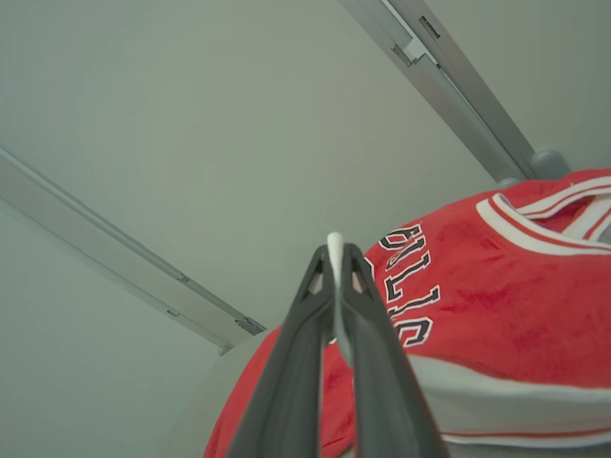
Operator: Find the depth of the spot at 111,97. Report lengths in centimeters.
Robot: 63.5 cm
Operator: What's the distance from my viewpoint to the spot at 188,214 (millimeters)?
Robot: 788 mm
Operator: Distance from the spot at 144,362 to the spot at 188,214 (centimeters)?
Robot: 48.3 cm
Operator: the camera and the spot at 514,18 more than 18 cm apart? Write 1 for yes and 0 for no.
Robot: 1
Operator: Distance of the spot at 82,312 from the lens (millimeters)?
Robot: 917 mm
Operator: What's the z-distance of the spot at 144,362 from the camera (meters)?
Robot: 0.934 m
